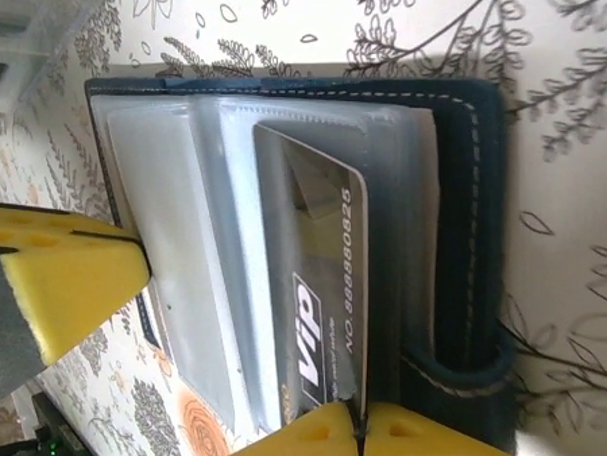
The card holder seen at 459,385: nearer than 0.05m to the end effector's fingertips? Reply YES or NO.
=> YES
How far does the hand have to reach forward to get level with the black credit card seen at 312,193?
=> 2.5cm
